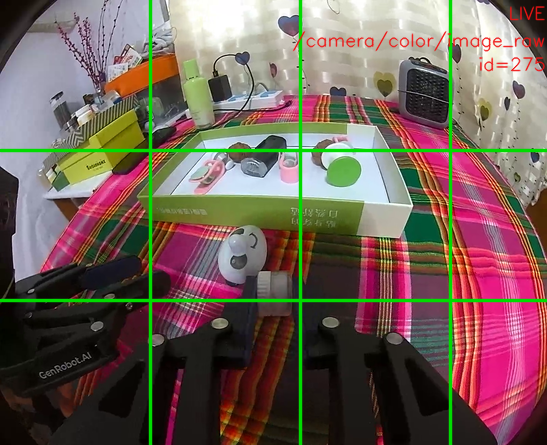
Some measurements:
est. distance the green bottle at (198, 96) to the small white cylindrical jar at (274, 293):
16 inches
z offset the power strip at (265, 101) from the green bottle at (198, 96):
3 inches
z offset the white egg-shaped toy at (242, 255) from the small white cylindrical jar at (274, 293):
1 inch
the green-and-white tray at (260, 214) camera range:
6 inches
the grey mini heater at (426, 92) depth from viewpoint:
10 inches
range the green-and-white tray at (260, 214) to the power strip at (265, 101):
14 inches
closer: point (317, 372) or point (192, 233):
Point (317, 372)
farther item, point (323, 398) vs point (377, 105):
Point (377, 105)
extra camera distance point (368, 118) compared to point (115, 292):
9 inches
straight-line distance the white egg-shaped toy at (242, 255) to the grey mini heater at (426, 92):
17 inches
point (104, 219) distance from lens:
9 inches
